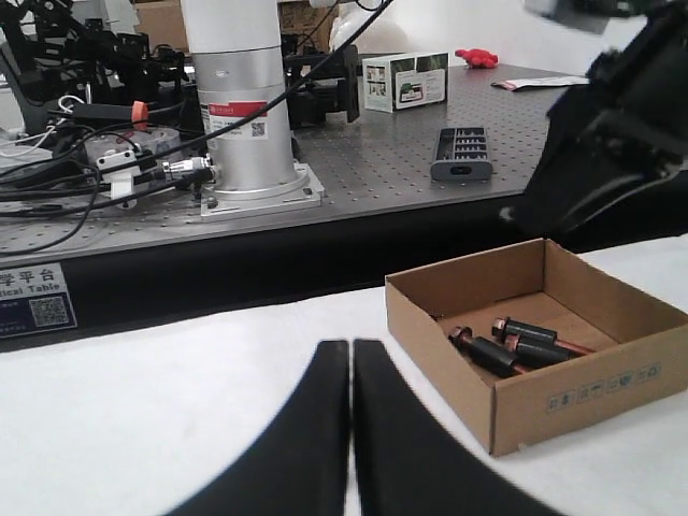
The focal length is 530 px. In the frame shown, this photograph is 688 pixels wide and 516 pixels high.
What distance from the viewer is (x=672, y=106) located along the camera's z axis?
0.888 ft

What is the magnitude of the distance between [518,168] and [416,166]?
0.121m

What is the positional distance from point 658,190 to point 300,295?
0.404 metres

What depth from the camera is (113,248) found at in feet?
1.615

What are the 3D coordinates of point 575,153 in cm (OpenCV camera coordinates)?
(13.3, -4.7, 30.7)

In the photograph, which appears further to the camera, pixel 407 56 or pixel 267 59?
pixel 407 56

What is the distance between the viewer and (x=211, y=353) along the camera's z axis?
1.375 feet

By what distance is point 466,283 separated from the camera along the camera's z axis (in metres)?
0.439

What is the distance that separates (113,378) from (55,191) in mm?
284

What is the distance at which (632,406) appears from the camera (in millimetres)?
330

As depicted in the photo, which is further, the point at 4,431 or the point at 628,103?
the point at 4,431

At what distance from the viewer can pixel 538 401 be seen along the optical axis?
30.0cm

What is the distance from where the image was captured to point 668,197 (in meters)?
0.589

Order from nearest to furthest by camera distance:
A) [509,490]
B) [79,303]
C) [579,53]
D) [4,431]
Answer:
1. [509,490]
2. [4,431]
3. [79,303]
4. [579,53]

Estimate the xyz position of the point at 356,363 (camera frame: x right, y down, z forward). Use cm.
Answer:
(0.2, 2.5, 10.3)

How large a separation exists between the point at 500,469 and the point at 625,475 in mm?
65

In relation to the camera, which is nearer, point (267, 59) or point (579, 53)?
point (267, 59)

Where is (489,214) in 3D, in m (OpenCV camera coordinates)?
(0.151, -0.022, 0.552)

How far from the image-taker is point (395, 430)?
0.079m

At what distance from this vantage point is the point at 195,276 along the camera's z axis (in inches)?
20.26

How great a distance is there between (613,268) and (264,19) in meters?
0.412

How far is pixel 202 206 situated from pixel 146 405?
0.762ft

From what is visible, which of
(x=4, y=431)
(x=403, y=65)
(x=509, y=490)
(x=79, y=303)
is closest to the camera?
(x=509, y=490)
